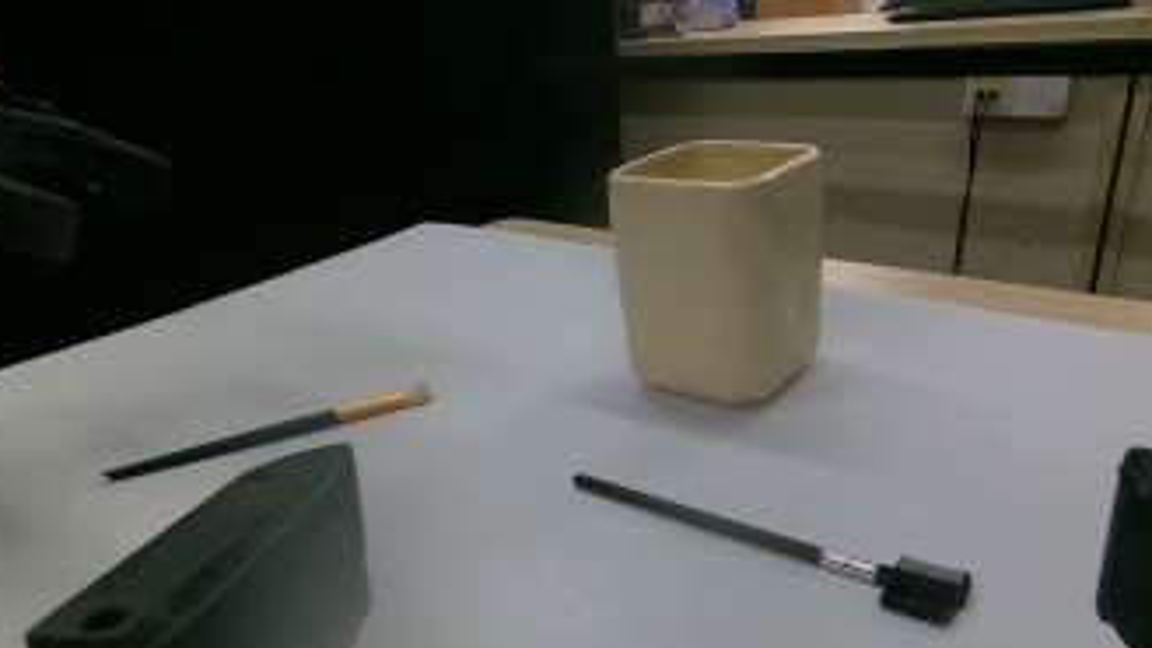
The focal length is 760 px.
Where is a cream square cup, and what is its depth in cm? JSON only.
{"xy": [719, 271], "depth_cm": 33.0}
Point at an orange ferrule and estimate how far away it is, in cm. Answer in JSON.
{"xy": [372, 408], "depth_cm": 40.0}
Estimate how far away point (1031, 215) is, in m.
1.404
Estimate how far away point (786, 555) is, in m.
0.277
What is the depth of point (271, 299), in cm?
58.3
